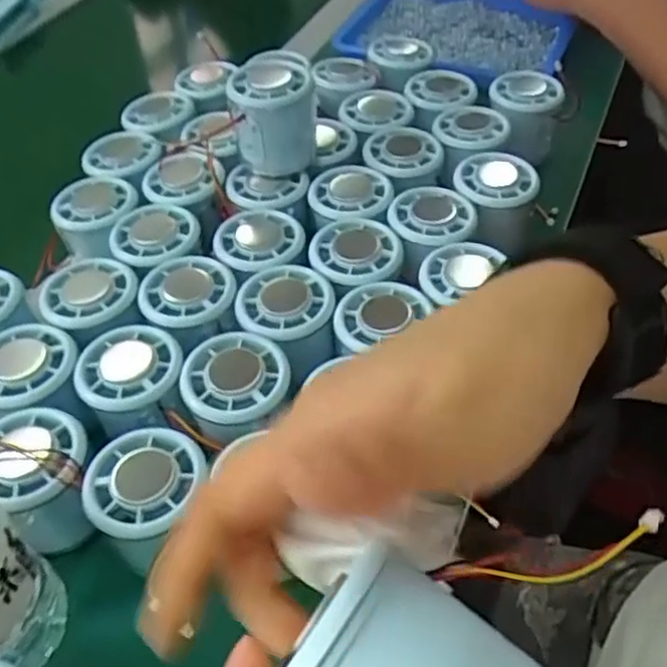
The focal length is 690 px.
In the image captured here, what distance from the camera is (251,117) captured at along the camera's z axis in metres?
0.44

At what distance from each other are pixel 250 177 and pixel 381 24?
34.0 centimetres

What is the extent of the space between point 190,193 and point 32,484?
227mm

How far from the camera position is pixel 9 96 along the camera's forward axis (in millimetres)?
812

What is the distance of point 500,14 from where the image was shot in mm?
719

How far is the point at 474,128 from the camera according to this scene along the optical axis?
0.50m

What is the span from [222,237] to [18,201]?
596mm

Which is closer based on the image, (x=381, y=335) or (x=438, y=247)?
(x=381, y=335)

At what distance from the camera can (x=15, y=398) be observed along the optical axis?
1.183ft

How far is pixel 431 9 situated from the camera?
728mm

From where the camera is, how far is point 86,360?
37.6cm

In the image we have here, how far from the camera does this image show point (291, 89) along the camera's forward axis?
441 mm

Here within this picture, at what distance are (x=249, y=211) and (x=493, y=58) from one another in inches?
14.10

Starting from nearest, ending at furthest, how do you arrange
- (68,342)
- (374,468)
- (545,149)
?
(374,468), (68,342), (545,149)

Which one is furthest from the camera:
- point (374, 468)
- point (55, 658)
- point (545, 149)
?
point (545, 149)

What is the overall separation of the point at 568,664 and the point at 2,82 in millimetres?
821

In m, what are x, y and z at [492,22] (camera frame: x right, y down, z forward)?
(0.166, -0.325, 0.720)

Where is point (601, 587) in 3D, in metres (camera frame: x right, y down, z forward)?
(0.188, 0.178, 0.484)

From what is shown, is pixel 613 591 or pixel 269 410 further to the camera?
pixel 613 591

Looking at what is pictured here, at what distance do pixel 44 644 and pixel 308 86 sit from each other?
0.35 meters

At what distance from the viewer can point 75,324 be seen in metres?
0.40

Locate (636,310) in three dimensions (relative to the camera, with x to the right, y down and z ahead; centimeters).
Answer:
(9.3, -0.7, 21.0)

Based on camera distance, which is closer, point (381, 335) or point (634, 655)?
point (381, 335)
